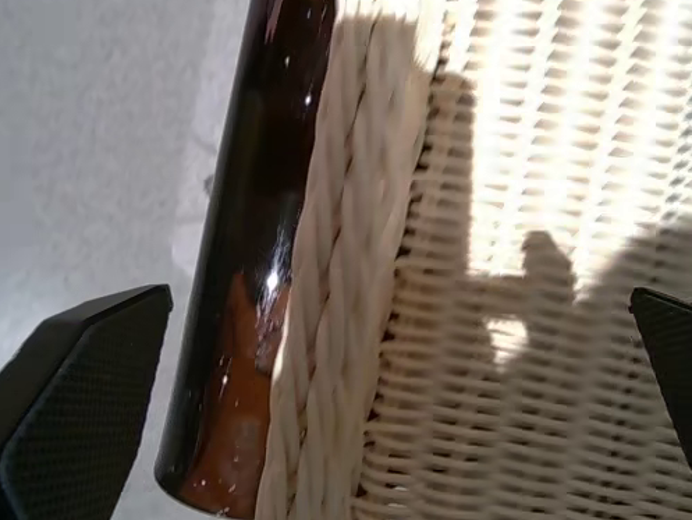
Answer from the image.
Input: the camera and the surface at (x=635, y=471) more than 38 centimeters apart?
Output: no
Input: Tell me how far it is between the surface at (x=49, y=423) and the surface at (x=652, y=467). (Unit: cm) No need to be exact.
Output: 16 centimeters
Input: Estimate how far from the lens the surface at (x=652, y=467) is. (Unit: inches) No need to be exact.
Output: 6 inches
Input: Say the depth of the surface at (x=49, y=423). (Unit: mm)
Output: 71 millimeters
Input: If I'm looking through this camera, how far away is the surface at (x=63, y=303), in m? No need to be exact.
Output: 0.48 meters
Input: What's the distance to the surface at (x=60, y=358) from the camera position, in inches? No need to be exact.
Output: 3 inches
